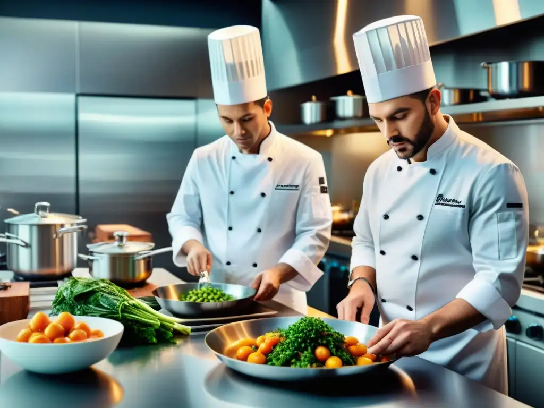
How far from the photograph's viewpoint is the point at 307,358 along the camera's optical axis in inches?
54.4

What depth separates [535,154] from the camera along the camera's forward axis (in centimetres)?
313

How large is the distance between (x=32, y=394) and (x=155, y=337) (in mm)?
439

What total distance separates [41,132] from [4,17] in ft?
2.85

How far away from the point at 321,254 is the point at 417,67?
966mm

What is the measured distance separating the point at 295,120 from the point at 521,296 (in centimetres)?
284

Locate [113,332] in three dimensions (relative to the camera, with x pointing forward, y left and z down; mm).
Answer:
(1583, 387, 314)

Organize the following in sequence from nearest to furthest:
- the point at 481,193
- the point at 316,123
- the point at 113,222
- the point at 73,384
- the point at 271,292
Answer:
the point at 73,384, the point at 481,193, the point at 271,292, the point at 316,123, the point at 113,222

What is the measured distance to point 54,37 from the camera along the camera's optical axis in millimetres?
4863

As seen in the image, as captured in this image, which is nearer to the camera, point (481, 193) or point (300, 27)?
point (481, 193)

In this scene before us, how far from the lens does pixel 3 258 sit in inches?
132

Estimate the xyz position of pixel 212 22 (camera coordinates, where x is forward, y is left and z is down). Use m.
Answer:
(5.31, 0.49, -1.49)

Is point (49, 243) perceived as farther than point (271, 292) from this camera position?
Yes

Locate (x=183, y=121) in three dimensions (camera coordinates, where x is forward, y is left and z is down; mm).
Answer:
(5355, 737, -680)

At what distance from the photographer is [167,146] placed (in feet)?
17.5

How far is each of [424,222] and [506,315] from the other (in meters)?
0.36

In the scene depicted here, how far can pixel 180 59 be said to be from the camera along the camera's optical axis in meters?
5.25

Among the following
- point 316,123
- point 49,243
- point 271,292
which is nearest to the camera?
point 271,292

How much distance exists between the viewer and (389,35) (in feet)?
6.24

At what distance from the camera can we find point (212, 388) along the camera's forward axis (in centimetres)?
140

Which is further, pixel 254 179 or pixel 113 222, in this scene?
pixel 113 222

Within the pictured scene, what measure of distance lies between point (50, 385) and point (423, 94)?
125cm

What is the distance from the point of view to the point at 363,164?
4.58 metres
